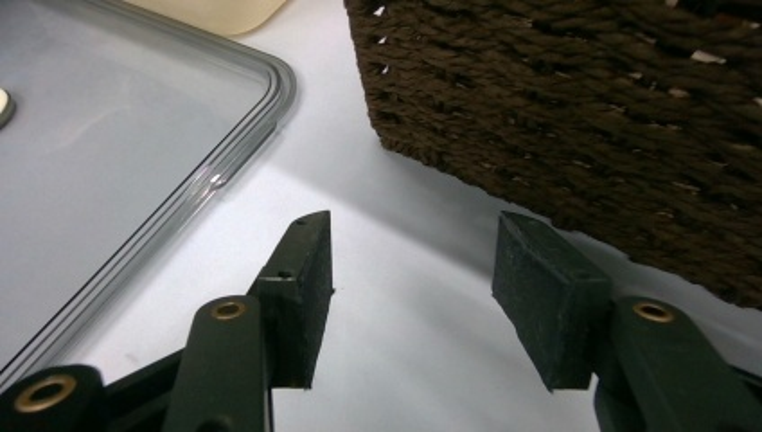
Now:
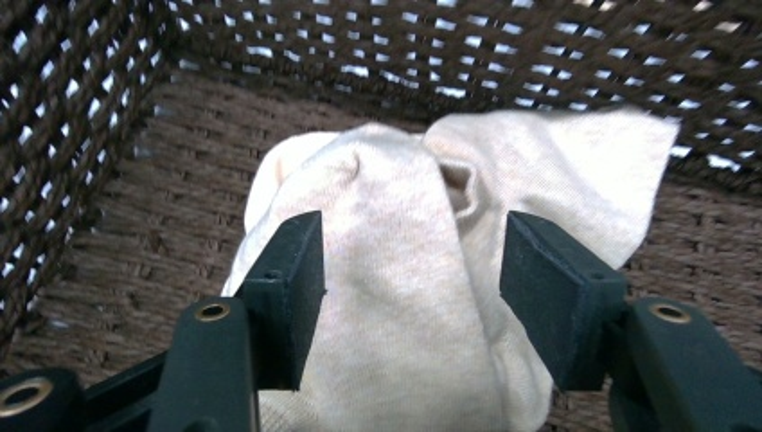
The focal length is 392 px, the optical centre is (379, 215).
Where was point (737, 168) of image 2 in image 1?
out of view
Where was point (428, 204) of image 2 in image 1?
moved
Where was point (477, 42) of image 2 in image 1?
out of view
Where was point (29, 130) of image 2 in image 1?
out of view
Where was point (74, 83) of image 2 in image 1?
out of view
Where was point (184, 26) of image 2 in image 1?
out of view
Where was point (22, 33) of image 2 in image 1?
out of view
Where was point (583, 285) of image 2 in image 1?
on the gripper
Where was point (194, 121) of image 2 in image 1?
out of view
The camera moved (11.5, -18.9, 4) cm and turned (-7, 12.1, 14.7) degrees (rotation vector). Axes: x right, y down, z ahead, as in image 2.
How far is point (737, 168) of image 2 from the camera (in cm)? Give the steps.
Match in image 1: out of view, so can't triangulate
Depth ≈ 17.4 cm
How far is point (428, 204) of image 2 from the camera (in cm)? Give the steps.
Match in image 1: it moved, so can't triangulate
Depth ≈ 11.5 cm
